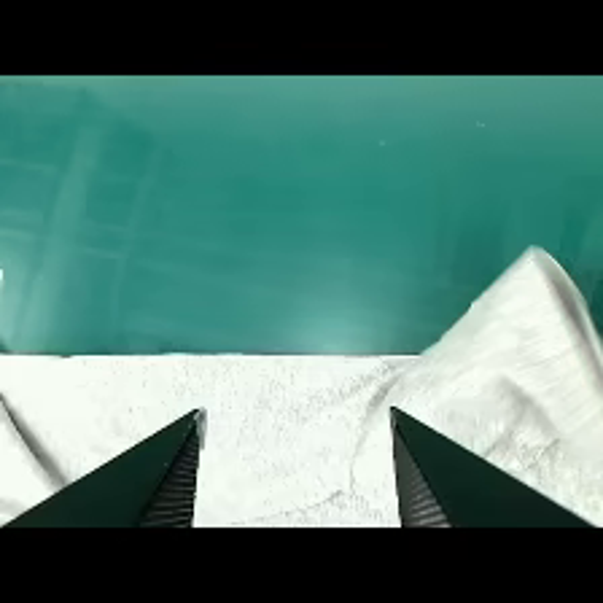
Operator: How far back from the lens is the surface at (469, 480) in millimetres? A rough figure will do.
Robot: That's 125 mm.
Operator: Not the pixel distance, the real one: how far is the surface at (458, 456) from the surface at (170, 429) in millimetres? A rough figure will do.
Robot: Estimated: 67 mm.
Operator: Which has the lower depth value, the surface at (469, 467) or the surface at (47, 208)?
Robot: The surface at (469, 467), I think.
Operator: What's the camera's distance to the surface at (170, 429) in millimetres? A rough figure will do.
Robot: It's about 149 mm away.
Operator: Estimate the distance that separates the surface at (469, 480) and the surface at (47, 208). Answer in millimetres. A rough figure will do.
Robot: Close to 453 mm.
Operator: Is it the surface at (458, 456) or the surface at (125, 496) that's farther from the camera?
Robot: The surface at (458, 456) is further away.
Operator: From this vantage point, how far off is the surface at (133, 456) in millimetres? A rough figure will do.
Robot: About 131 mm from the camera.
